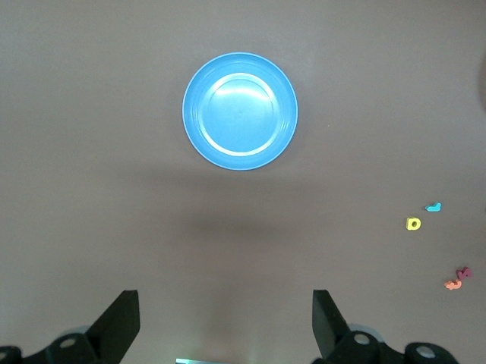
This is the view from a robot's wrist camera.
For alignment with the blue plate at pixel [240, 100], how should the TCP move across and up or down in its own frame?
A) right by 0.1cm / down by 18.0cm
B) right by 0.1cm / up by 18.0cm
B) right by 0.1cm / up by 18.0cm
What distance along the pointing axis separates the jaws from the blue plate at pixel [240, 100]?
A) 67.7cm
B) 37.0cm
B) 37.0cm
